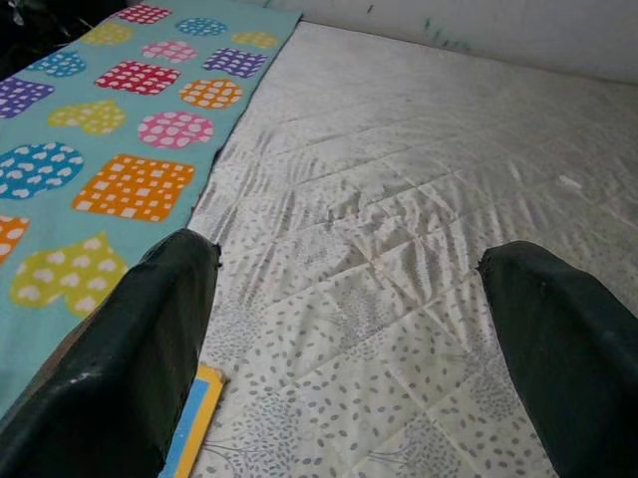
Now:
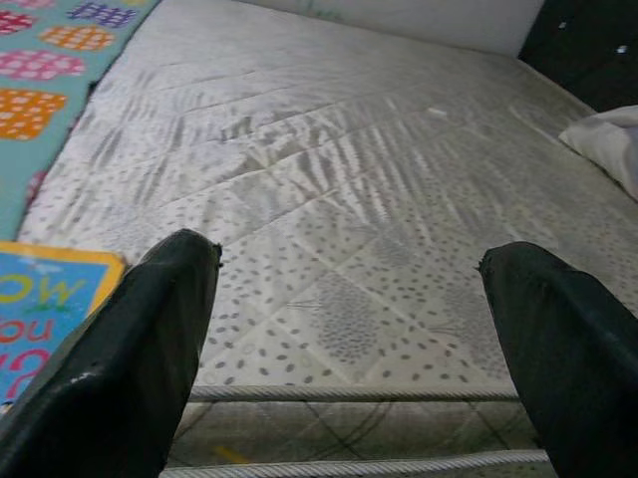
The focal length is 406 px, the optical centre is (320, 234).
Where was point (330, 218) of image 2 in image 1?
[429, 340]
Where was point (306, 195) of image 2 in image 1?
[407, 305]
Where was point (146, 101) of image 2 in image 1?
[262, 170]
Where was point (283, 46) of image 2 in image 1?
[403, 91]
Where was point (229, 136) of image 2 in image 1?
[336, 217]
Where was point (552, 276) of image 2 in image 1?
on the gripper
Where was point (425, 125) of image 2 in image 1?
[552, 205]
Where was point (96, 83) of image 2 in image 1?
[220, 148]
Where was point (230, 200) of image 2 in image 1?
[329, 306]
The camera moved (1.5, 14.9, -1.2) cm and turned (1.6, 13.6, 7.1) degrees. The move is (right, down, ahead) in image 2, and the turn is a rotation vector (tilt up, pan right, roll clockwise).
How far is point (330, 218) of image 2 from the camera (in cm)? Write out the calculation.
Match in image 1: (429, 340)
Lens distortion: small
With the camera's turn undone = (429, 340) rotated by (-1.6, -13.6, -7.1) degrees = (343, 340)
Parallax in y = 340 - 218 = 122 px
Pixels from centre = 340 - 234 = 106 px
Depth = (focal length * move down - pixels from centre * move ahead) / parallax = (406 * 14.9 - 106 * (-1.2)) / 122 = (6049.4 - (-127.2)) / 122 = 6176.6 / 122 = 50.6 cm
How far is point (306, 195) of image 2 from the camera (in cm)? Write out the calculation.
Match in image 1: (407, 305)
Lens distortion: small
With the camera's turn undone = (407, 305) rotated by (-1.6, -13.6, -7.1) degrees = (318, 310)
Parallax in y = 310 - 195 = 115 px
Pixels from centre = 310 - 234 = 76 px
Depth = (focal length * move down - pixels from centre * move ahead) / parallax = (406 * 14.9 - 76 * (-1.2)) / 115 = (6049.4 - (-91.2)) / 115 = 6140.6 / 115 = 53.4 cm
